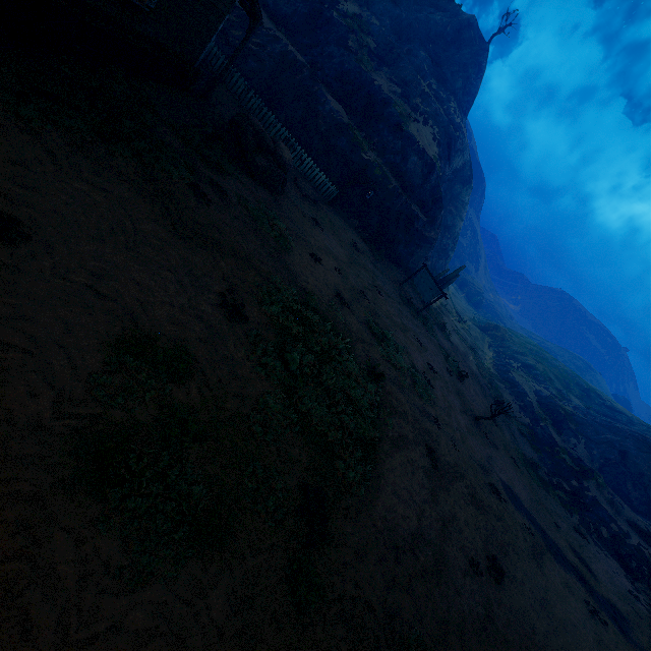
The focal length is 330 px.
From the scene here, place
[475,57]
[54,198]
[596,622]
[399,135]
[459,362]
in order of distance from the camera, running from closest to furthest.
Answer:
1. [54,198]
2. [596,622]
3. [459,362]
4. [399,135]
5. [475,57]

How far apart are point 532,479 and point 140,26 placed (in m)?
25.1

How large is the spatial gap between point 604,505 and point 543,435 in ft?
18.8

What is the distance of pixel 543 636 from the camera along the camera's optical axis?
8.28 m

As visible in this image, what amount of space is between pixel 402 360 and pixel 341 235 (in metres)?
8.13

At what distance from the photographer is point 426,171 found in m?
25.9

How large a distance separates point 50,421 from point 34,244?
251cm

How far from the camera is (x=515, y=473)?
15.9 metres

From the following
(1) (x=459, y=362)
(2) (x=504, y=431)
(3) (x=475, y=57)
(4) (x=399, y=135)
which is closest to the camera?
(2) (x=504, y=431)

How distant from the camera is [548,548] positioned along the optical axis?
11.8 meters

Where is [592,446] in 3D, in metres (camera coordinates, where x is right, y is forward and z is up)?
(22.48, 27.41, -10.15)

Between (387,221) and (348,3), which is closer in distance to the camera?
(387,221)

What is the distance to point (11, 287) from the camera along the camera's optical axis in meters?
3.83

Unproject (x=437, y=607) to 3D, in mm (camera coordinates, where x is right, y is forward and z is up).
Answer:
(2127, 6160, -5342)

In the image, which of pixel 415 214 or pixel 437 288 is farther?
pixel 415 214

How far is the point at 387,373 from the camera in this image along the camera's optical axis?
11.1 meters

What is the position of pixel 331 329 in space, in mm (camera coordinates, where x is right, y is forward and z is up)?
(168, 9773, -107)

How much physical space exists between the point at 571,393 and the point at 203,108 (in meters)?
52.0

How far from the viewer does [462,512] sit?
362 inches

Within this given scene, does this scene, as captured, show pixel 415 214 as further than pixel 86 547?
Yes

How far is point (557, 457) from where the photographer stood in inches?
906

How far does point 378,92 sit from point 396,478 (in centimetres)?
2765

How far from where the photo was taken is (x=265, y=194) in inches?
484
